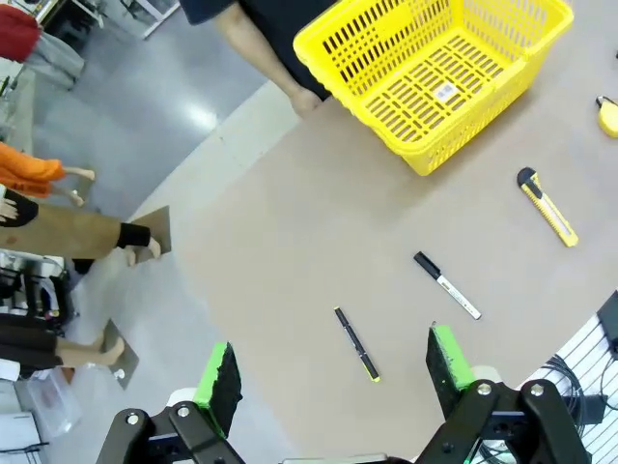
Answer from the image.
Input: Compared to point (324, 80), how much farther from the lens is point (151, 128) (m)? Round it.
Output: 1.7 m
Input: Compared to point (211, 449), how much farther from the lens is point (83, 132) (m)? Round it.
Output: 2.4 m
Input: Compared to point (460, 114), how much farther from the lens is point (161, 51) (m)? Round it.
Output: 2.0 m
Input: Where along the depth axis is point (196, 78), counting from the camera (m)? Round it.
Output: 2.1 m
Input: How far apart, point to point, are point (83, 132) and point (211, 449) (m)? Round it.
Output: 3.3 m
